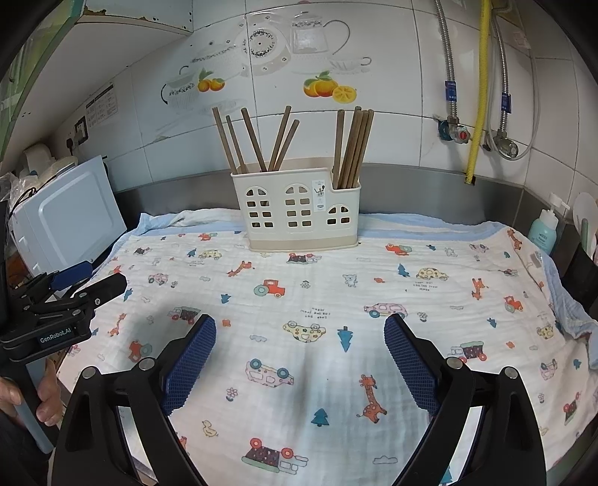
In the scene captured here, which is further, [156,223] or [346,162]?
[156,223]

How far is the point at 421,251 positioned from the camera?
36.0 centimetres

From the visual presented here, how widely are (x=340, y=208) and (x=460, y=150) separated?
318 millimetres

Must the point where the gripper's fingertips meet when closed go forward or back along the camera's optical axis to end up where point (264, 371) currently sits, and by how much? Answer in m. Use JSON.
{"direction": "forward", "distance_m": 0.094}

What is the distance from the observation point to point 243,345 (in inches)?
9.91

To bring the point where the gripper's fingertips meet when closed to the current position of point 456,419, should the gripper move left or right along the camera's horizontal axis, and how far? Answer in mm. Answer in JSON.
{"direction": "right", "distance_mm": 44}

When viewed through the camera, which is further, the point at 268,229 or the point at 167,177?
the point at 167,177

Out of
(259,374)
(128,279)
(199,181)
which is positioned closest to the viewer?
(259,374)

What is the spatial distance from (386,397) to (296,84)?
0.504m

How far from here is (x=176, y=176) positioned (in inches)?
19.91

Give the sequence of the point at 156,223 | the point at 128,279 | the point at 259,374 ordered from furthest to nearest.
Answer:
the point at 156,223 → the point at 128,279 → the point at 259,374

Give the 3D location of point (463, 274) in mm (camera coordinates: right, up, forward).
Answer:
(267, -32, 302)

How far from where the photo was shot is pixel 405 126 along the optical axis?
0.365 metres

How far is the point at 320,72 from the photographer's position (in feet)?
1.087

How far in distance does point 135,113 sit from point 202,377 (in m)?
0.621

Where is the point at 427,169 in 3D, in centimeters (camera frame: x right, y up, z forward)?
(26.5, 17.4, 39.4)

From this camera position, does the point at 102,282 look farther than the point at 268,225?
No

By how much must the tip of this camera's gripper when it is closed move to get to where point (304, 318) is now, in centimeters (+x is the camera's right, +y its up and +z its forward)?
(0.6, -4.3, 14.9)

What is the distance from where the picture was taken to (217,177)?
466 millimetres

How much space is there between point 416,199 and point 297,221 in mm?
267

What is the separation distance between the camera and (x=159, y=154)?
47.2 cm

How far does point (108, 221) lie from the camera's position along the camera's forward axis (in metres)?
0.462

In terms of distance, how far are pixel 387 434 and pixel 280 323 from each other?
181 mm

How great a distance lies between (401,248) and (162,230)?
55.2 cm

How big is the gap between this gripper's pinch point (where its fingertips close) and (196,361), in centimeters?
6.4

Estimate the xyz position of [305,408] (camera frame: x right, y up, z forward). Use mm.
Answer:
(7, -149, 186)

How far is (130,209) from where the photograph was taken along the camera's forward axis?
1.821 ft
